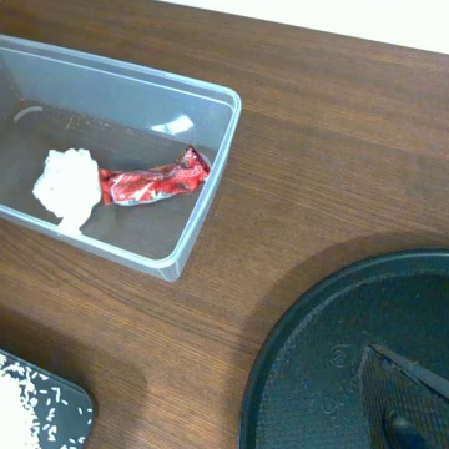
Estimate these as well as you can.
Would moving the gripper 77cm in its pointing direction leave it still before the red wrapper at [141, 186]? nope
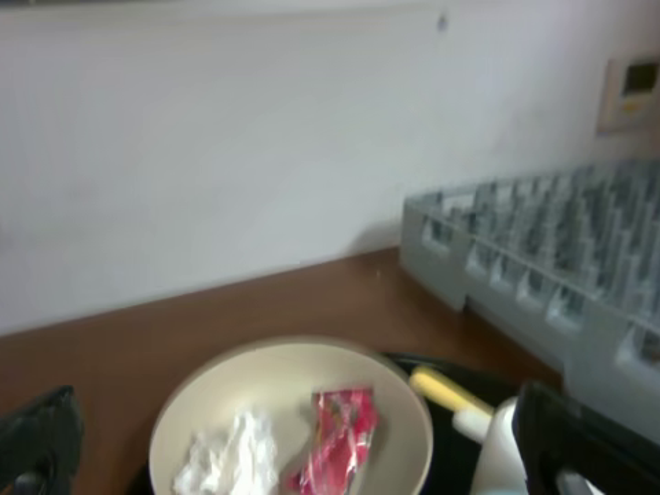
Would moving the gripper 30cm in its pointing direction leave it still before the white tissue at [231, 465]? nope
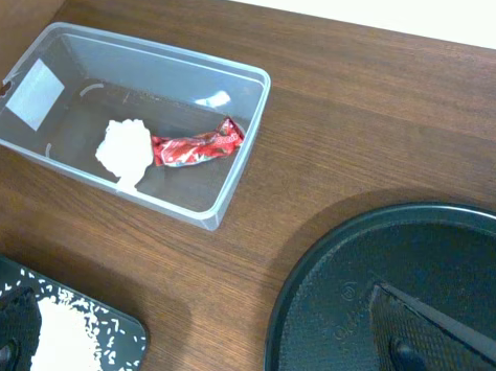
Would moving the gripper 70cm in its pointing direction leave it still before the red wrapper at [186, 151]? nope
